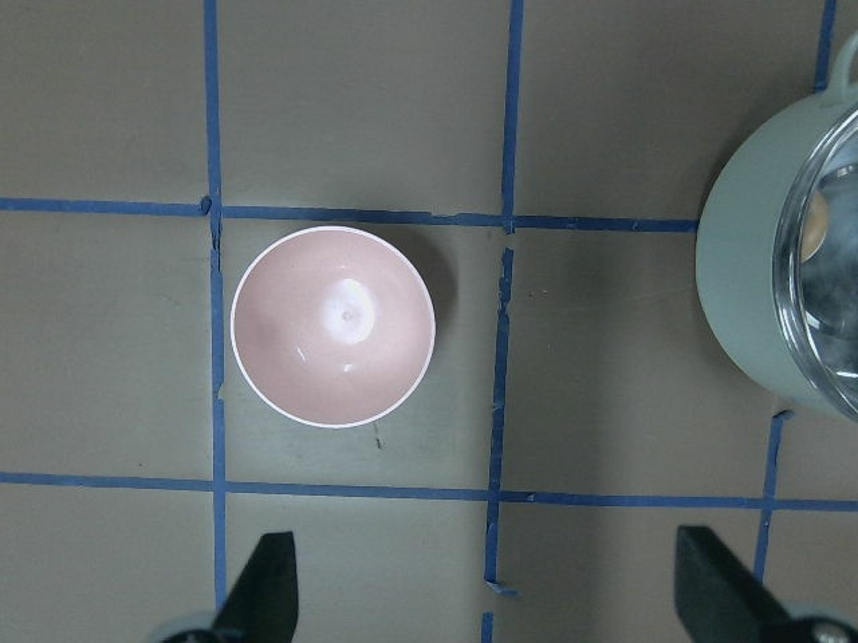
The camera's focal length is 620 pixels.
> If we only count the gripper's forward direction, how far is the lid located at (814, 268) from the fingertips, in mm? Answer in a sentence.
The along-axis distance from the fingertips to the lid located at (814, 268) works out to 317 millimetres.
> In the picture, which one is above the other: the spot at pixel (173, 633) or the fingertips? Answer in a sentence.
The fingertips appear above the spot at pixel (173, 633) in the picture.
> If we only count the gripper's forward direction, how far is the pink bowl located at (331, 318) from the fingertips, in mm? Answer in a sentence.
The along-axis distance from the fingertips to the pink bowl located at (331, 318) works out to 351 millimetres.
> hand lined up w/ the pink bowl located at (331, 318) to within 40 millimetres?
No
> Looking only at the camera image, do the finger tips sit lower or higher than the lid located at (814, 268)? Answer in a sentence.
In the camera image, the finger tips appear lower than the lid located at (814, 268).
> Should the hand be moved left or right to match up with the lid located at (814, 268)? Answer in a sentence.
Relative to the gripper, the lid located at (814, 268) is on the right.
